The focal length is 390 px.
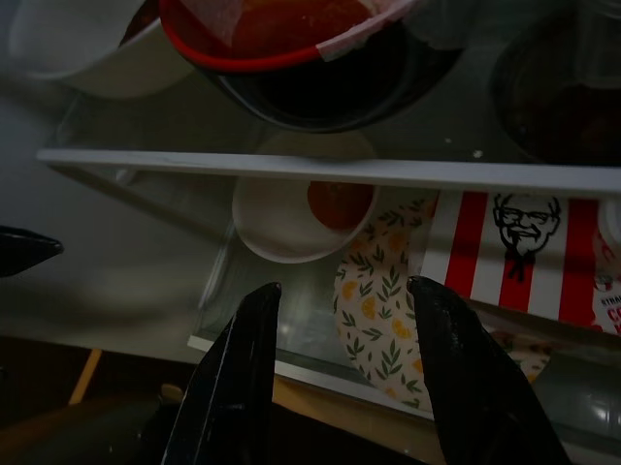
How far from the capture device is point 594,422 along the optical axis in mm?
268

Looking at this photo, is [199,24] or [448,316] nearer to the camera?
[448,316]

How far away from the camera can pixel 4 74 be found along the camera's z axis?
0.25 metres

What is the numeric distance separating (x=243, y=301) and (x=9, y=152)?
0.25 meters

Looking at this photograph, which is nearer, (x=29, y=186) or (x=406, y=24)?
(x=406, y=24)

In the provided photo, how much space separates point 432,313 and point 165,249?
333 millimetres

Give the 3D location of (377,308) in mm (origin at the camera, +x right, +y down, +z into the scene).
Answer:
(59, 72, 353)

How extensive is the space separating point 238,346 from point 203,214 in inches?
13.83

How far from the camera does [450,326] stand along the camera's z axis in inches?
3.41

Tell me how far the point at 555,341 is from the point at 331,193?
8.20 inches

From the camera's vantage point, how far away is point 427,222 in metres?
0.27

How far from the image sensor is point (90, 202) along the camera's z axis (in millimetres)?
310

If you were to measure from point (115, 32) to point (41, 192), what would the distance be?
0.12m

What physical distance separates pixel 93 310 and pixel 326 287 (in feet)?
0.68

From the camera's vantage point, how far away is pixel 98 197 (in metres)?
0.31

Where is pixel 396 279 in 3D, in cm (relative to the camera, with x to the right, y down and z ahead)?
(7.7, 4.6, 35.7)

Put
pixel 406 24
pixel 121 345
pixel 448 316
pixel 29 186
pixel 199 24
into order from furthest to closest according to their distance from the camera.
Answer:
pixel 121 345 → pixel 29 186 → pixel 199 24 → pixel 406 24 → pixel 448 316

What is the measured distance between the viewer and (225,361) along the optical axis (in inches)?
3.12

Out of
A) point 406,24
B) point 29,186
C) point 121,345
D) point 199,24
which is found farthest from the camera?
point 121,345

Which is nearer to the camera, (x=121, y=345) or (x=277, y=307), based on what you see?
(x=277, y=307)

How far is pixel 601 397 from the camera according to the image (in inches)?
10.65

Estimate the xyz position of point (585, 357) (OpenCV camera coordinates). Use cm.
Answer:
(18.0, 8.5, 25.8)

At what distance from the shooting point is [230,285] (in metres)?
0.44
